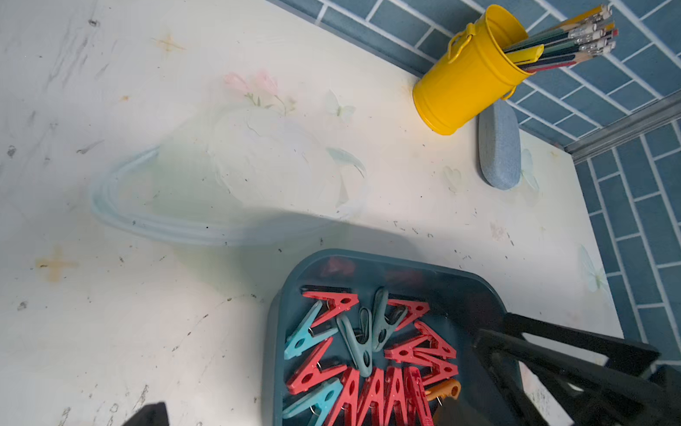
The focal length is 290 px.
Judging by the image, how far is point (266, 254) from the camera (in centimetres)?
25.9

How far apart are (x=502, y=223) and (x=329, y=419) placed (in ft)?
1.256

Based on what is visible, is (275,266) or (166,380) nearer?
(166,380)

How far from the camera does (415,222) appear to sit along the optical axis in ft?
1.239

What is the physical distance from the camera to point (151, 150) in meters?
0.235

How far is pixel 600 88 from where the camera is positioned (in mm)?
608

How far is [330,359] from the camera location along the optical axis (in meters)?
0.256

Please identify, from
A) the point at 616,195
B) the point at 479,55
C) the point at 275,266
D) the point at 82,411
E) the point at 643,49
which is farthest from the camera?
the point at 616,195

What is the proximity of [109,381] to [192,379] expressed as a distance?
2.11 inches

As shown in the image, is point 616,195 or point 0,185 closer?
point 0,185

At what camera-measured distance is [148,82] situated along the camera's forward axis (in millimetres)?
254

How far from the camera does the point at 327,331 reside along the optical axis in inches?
10.00

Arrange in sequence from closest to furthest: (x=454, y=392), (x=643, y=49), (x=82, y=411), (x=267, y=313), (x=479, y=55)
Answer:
(x=82, y=411)
(x=267, y=313)
(x=454, y=392)
(x=479, y=55)
(x=643, y=49)

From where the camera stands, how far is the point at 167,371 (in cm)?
18.9

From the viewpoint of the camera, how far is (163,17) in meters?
0.285

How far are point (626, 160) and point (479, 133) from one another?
0.386m

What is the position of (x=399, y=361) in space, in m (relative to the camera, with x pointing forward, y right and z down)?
(0.287, 0.056, 0.139)

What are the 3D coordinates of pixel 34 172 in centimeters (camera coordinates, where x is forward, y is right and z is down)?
(18.6, -22.2, -2.8)

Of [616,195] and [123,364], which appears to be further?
[616,195]

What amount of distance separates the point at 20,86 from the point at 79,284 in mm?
152

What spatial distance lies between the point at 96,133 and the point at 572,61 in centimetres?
47.7

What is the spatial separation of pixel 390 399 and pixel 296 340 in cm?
10.7

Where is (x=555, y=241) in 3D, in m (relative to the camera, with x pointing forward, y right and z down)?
(0.552, 0.365, 0.050)
